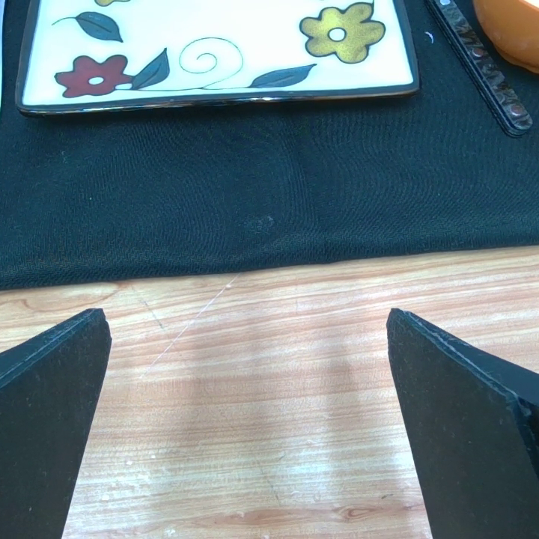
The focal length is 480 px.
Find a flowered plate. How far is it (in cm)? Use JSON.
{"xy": [117, 53], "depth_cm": 27.3}
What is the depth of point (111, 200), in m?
0.23
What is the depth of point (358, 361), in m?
0.21
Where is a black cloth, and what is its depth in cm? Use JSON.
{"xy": [147, 193], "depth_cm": 23.6}
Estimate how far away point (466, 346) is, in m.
0.11
